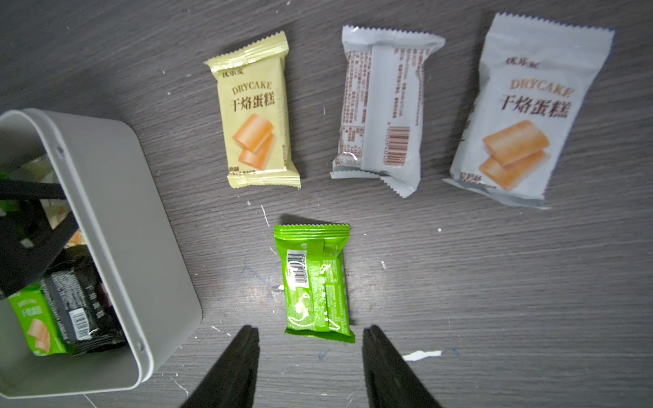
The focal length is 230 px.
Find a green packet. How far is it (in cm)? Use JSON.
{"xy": [309, 245], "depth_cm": 16.4}
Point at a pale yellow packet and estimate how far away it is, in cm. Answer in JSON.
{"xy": [248, 71], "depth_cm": 14.5}
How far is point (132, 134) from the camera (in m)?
0.19
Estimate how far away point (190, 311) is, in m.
0.20
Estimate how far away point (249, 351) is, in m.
0.08
